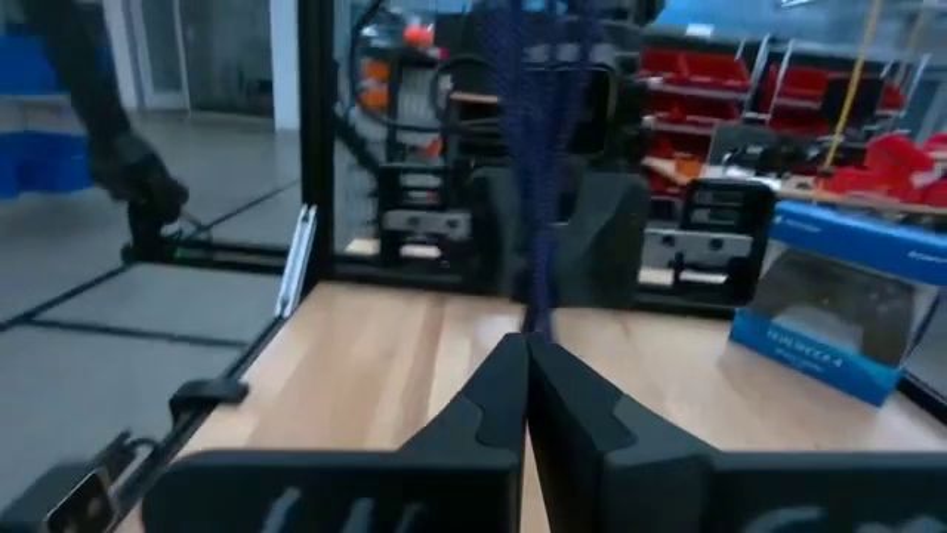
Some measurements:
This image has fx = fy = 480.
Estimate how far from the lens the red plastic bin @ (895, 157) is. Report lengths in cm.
Maybe 209.7 cm.
